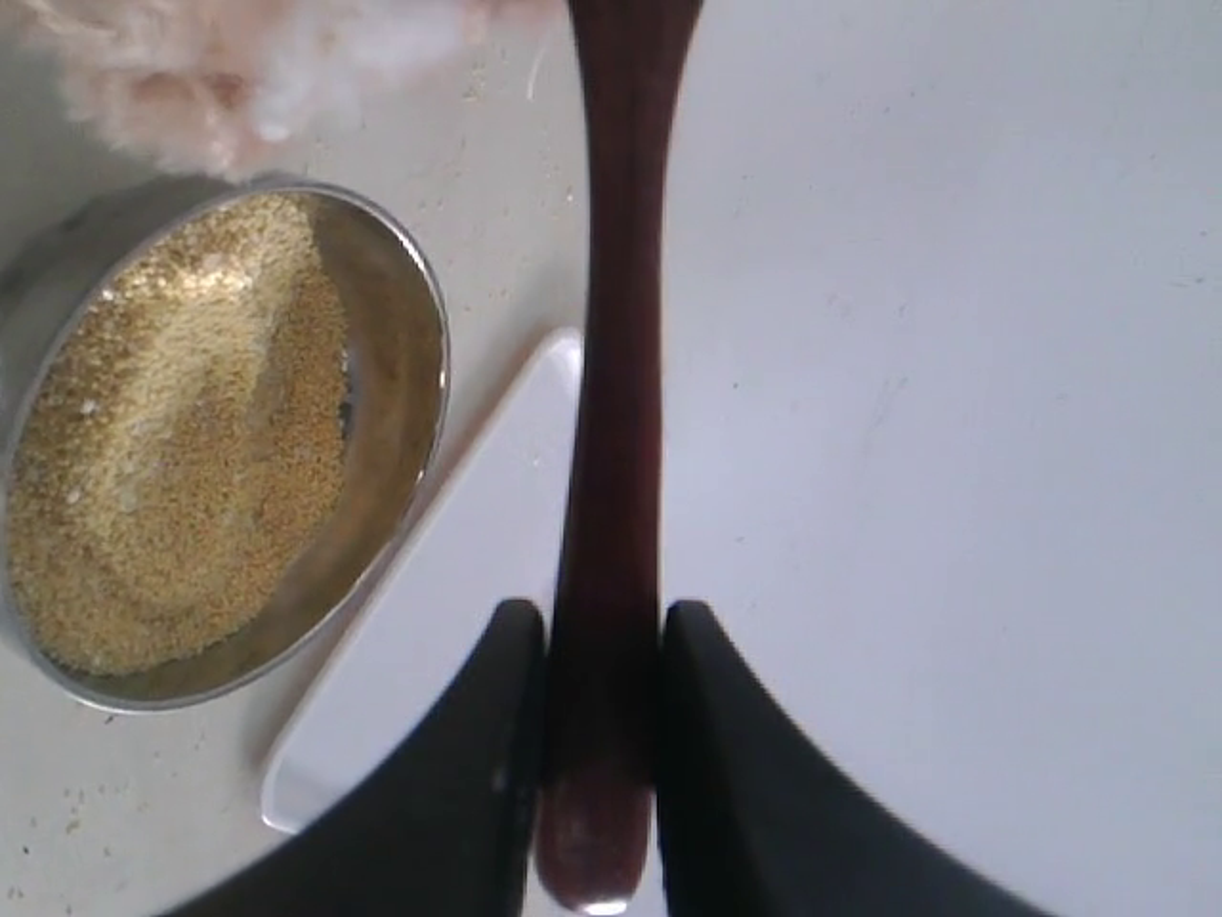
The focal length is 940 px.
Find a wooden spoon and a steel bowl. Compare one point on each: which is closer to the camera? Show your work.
Wooden spoon: at (596, 803), depth ≈ 10.4 cm
Steel bowl: at (384, 277), depth ≈ 26.7 cm
Depths: 10.4 < 26.7
Closer: wooden spoon
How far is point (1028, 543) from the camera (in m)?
0.46
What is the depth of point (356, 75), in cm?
30.5
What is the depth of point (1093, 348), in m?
0.41
